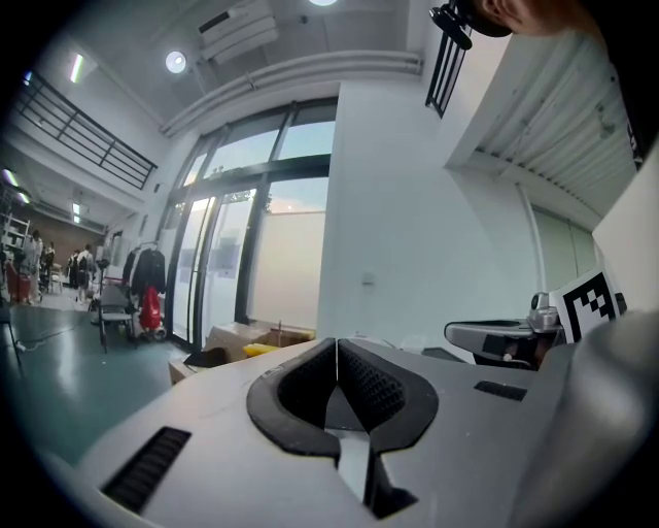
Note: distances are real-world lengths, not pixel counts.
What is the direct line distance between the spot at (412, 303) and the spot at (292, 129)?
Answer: 3.06m
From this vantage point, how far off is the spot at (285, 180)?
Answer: 1.87m
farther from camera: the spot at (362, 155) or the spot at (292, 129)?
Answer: The spot at (292, 129)
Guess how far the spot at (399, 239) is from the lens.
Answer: 1.18m
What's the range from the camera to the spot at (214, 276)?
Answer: 1.71m
